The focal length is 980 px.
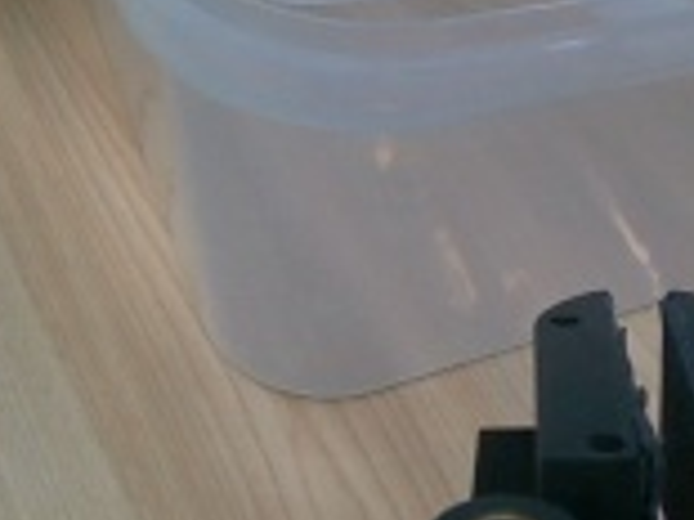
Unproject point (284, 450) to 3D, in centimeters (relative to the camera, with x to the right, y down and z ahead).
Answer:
(-1.2, 3.9, 20.6)

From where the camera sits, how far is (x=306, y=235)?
176 millimetres

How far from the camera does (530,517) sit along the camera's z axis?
72 millimetres

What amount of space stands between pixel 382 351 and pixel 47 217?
0.281ft

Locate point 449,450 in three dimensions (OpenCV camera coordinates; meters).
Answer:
(0.022, 0.041, 0.208)

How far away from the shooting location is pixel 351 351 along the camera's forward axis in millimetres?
203

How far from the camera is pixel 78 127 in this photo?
255mm

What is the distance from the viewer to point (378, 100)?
141 mm

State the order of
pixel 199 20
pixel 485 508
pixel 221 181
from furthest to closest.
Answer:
pixel 221 181
pixel 199 20
pixel 485 508

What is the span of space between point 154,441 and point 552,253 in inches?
3.51

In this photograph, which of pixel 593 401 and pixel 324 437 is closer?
pixel 593 401

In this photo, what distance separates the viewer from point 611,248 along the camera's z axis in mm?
205

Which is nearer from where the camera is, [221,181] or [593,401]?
[593,401]

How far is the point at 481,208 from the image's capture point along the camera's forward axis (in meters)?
0.181

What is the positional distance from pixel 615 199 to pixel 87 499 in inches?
4.66

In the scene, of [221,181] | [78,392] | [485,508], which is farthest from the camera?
[78,392]

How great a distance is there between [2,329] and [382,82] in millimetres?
118

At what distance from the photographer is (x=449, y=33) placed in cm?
14.0

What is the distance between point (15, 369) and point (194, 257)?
0.046 metres

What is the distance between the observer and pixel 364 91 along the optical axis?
139mm

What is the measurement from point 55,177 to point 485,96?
0.436 ft

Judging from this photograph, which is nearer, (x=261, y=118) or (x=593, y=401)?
(x=593, y=401)

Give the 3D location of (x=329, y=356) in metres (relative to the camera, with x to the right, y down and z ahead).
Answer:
(-0.003, 0.020, 0.203)
